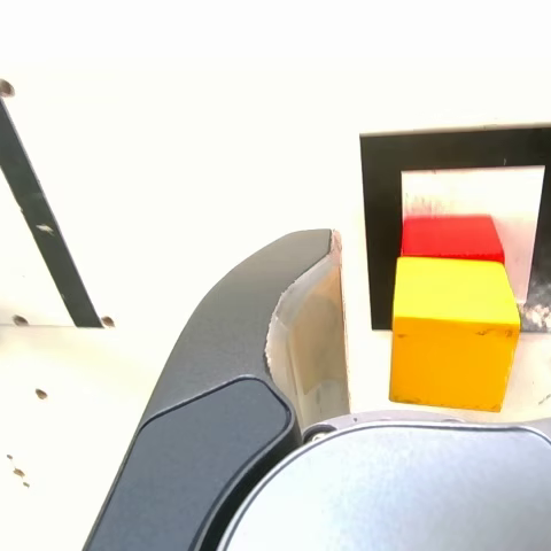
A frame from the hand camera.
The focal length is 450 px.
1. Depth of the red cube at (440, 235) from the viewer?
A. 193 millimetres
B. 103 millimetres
A.
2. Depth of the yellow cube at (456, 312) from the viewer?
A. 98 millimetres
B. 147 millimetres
B.
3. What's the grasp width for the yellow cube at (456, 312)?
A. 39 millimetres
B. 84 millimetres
A.
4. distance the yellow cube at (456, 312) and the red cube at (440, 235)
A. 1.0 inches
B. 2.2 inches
B.
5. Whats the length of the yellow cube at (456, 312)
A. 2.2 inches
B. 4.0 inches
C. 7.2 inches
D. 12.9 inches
A.
